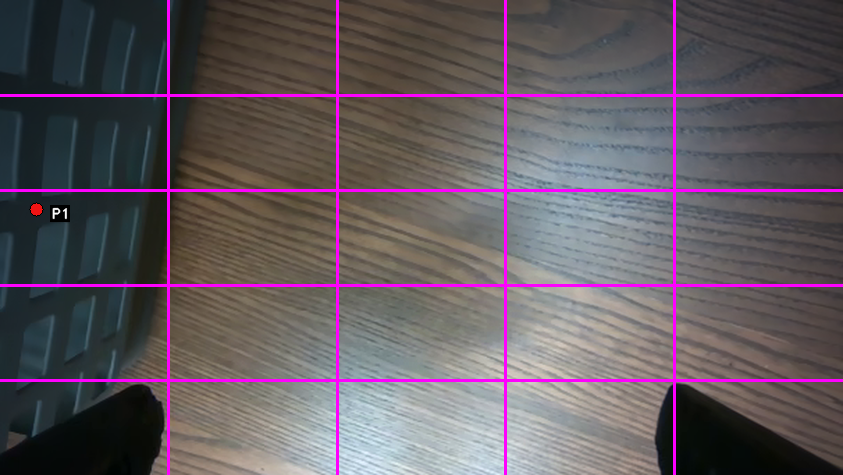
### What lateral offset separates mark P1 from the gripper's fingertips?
Around 115 mm left.

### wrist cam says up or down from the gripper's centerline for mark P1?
I'd say up.

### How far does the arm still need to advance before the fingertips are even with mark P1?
It's 63 mm.

